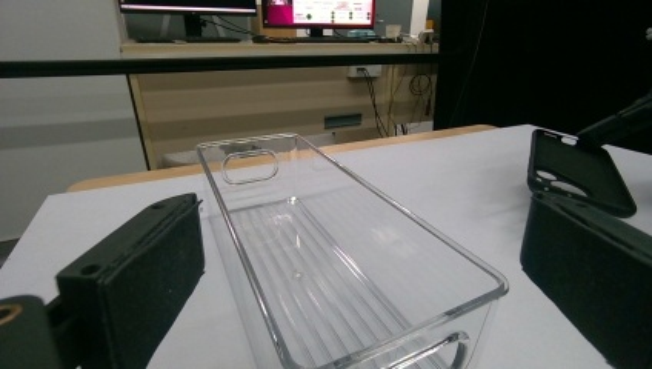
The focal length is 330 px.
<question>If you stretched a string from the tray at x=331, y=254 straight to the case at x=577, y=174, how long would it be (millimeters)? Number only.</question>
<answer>251</answer>
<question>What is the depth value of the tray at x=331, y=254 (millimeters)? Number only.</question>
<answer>279</answer>
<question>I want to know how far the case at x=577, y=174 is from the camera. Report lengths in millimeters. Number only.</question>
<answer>319</answer>
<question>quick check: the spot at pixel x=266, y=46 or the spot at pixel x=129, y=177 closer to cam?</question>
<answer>spot at pixel x=129, y=177</answer>
